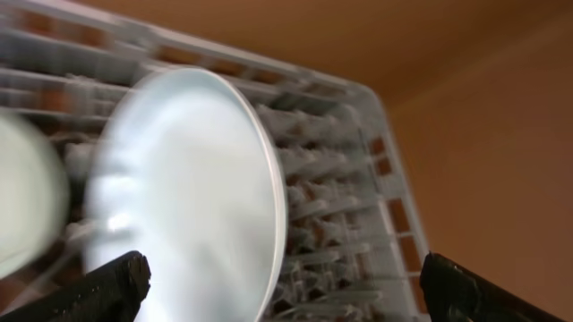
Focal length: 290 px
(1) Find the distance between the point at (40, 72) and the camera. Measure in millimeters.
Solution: 252 millimeters
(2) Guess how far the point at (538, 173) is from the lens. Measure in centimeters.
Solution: 41.8 centimeters
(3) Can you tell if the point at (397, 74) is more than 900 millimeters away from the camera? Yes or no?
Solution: No
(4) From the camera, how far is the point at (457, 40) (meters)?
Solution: 0.433 meters
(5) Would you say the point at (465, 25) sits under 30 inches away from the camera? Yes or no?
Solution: Yes
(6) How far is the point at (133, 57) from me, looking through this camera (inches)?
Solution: 10.4 inches
